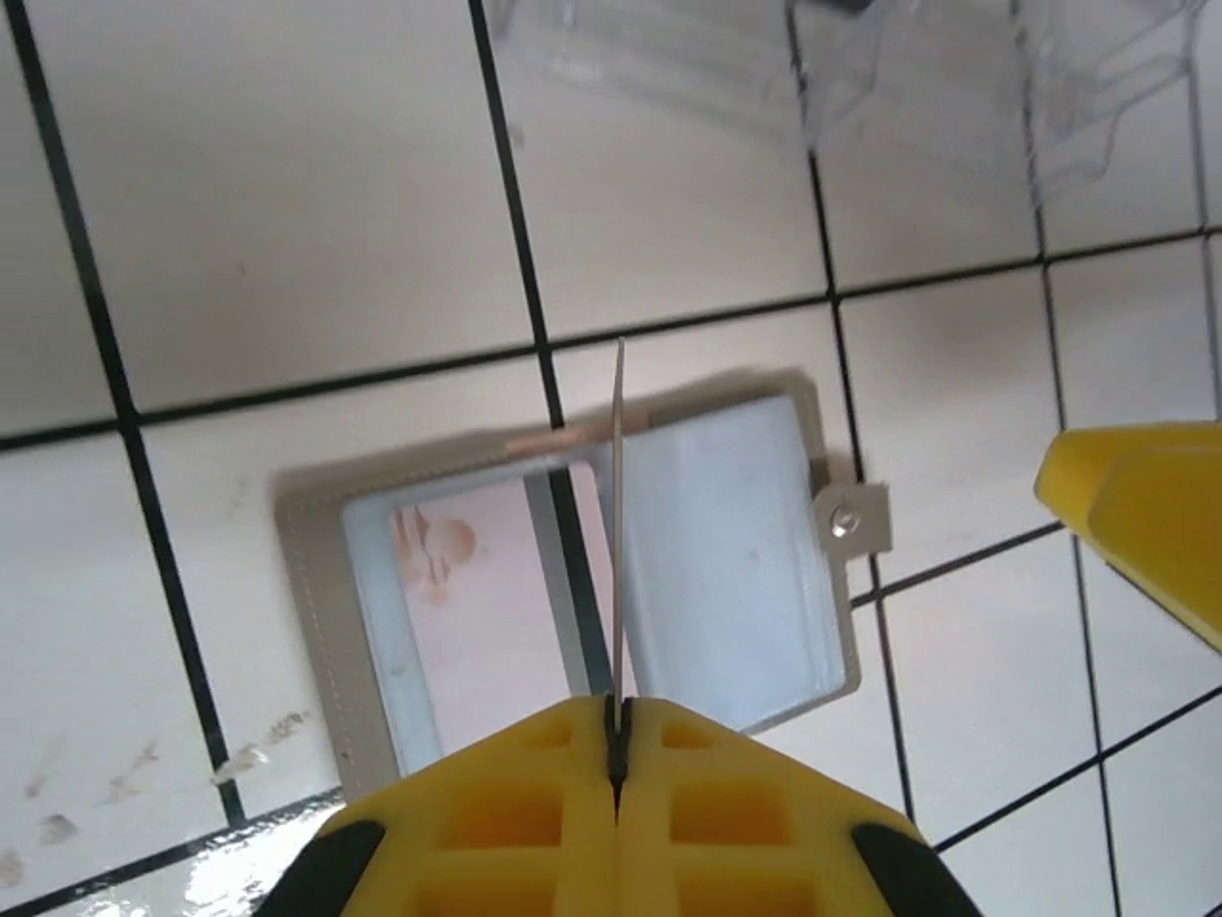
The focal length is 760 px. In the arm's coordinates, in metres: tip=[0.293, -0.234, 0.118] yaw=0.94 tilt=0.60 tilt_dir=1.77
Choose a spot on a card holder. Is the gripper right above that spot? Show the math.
Card holder: pixel (447, 619)
Going straight down, the gripper lands at: (439, 590)
Offset right in the picture ≈ 0.002 m
Offset up in the picture ≈ -0.007 m
Picture right, in the arm's axes = (cos(yaw), sin(yaw)) = (cos(0.94), sin(0.94)) = (0.590, 0.808)
Picture up, in the arm's axes = (-sin(yaw), cos(yaw)) = (-0.808, 0.590)
Move = offset right × picture right + offset up × picture up = 0.002 × (0.590, 0.808) + (-0.007) × (-0.808, 0.590) = (0.007, -0.003) m
New position = tip + move = (0.293, -0.234) + (0.007, -0.003) = (0.300, -0.237) m
Distance to move = √(0.007² + (-0.003)²) = 0.008 m
Lined up (within 0.02 m)? 0.008 < 0.02, so yes
